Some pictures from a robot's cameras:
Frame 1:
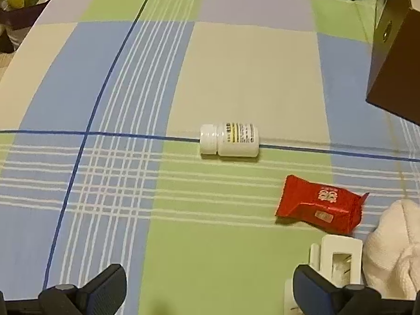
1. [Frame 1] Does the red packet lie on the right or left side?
right
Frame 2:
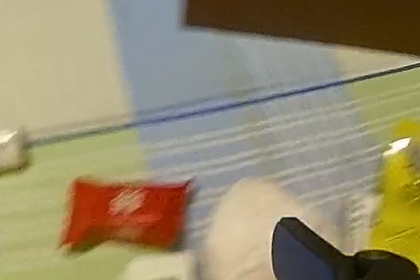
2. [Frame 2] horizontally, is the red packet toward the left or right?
left
